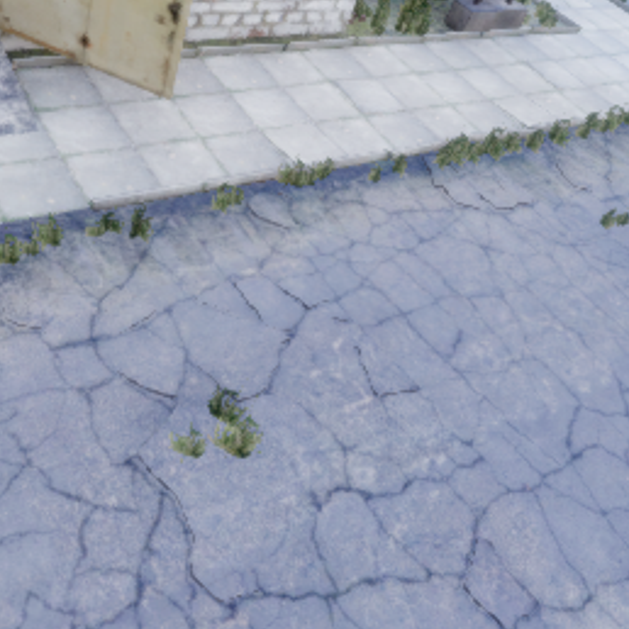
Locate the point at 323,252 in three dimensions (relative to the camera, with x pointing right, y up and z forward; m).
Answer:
(0.09, 0.83, 9.79)

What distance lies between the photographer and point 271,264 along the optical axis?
9376 mm

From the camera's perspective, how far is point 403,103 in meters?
13.0

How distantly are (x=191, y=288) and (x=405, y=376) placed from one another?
2.55 meters

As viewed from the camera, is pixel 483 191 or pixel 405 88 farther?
pixel 405 88

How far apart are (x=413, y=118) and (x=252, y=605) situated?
335 inches

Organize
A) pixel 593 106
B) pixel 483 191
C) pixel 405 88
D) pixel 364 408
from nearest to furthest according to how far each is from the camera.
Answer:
pixel 364 408 → pixel 483 191 → pixel 405 88 → pixel 593 106

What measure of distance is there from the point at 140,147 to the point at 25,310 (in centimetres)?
325

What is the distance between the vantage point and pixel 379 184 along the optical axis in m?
11.2

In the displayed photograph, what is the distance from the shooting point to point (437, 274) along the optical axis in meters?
10.2

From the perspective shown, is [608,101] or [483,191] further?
[608,101]

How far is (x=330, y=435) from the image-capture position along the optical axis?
800 cm

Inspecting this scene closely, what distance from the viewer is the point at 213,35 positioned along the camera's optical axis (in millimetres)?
12540

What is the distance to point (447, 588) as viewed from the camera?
732cm

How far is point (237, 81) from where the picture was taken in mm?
11929

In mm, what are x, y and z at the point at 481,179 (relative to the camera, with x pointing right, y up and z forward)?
(2574, 2160, 12037)

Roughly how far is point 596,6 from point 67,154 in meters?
15.3

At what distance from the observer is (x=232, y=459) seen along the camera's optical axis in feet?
24.4

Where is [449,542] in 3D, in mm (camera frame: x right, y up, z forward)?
(1221, -2018, 7630)

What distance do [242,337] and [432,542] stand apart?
2.72 m

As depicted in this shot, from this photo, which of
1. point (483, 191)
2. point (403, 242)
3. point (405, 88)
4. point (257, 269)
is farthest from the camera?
point (405, 88)

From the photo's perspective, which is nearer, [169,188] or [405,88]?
[169,188]

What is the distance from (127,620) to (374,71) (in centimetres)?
1005
